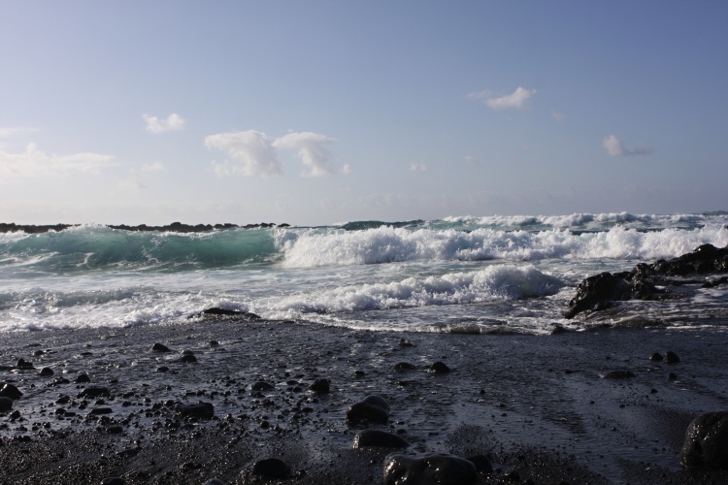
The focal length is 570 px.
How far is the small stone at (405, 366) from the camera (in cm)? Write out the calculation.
Edge pixels: (393, 368), (416, 366)
Actual size ≈ 24.6 cm
Size in the image = √((416 − 393)² + (368 − 366)²) = 23 px
Distance = focal length × actual size ÷ size in the image = 570 × 24.6 ÷ 23 = 609.7 cm
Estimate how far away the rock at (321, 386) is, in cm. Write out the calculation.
Edge pixels: (309, 386), (330, 386)
Actual size ≈ 19.2 cm
Size in the image = 330 − 309 = 21 px
Distance = focal length × actual size ÷ size in the image = 570 × 19.2 ÷ 21 = 521.1 cm
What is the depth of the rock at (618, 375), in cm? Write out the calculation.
Edge pixels: (602, 376), (635, 375)
Actual size ≈ 31.2 cm
Size in the image = √((635 − 602)² + (376 − 375)²) = 33 px
Distance = focal length × actual size ÷ size in the image = 570 × 31.2 ÷ 33 = 538.9 cm
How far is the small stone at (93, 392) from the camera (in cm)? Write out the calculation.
Edge pixels: (79, 393), (109, 393)
Actual size ≈ 28.6 cm
Size in the image = 109 − 79 = 30 px
Distance = focal length × actual size ÷ size in the image = 570 × 28.6 ÷ 30 = 543.4 cm
